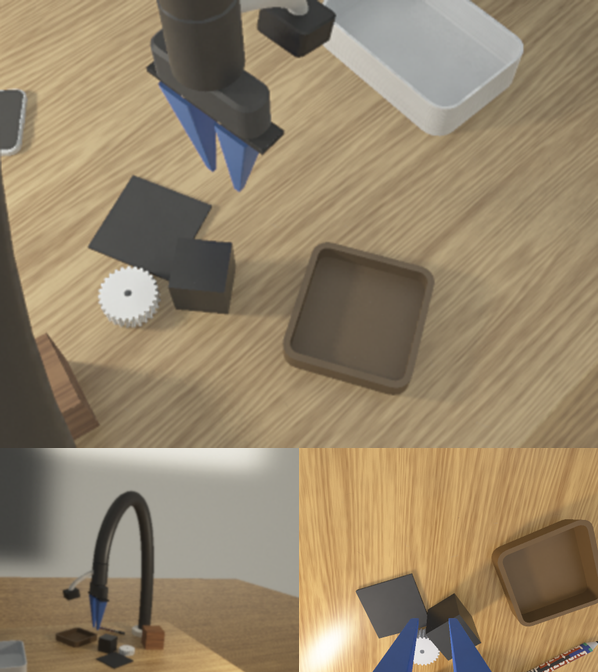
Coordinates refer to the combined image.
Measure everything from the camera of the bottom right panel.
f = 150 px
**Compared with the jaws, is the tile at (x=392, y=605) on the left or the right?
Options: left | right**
left

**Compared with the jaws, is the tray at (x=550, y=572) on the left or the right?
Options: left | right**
right

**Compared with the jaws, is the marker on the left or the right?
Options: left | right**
right

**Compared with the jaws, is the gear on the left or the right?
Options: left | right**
left

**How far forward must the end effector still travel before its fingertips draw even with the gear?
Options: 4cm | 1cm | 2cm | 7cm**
7cm

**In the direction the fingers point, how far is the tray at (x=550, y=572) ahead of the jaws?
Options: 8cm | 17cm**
8cm

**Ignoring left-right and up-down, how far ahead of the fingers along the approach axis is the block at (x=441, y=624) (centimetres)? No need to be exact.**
4cm.

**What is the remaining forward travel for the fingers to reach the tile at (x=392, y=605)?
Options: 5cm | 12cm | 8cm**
8cm

